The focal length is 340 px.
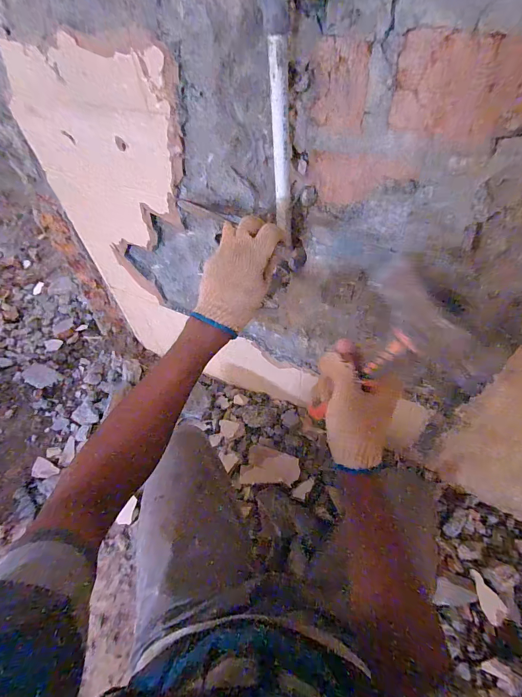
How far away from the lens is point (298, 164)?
50.5cm

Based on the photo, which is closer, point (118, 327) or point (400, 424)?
point (400, 424)

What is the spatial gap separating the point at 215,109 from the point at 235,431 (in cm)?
72.2

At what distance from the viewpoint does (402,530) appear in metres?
0.795

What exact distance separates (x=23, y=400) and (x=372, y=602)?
3.667ft

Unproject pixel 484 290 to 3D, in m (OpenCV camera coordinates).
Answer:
(0.304, -0.079, 0.466)

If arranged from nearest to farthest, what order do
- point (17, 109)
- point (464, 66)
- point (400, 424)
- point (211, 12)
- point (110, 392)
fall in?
point (464, 66)
point (211, 12)
point (17, 109)
point (400, 424)
point (110, 392)

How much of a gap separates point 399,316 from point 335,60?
0.354 m

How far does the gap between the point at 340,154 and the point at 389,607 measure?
0.870 meters

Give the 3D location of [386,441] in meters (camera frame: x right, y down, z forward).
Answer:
(0.314, 0.234, 0.860)

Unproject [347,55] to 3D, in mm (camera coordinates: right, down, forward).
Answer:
(97, -328, 383)

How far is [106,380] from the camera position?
1107 millimetres

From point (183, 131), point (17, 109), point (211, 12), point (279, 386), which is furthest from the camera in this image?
point (279, 386)

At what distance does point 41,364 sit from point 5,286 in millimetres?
517

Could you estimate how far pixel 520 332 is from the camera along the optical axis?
0.469 meters

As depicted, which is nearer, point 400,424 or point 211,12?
point 211,12

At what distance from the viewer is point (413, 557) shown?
768 millimetres

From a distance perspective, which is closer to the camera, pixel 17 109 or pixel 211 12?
pixel 211 12

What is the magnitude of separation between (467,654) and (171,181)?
1053 millimetres

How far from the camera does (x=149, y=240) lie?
0.720 metres

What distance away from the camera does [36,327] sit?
1.247m

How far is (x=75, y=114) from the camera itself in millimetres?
553

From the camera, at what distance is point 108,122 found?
1.746 ft
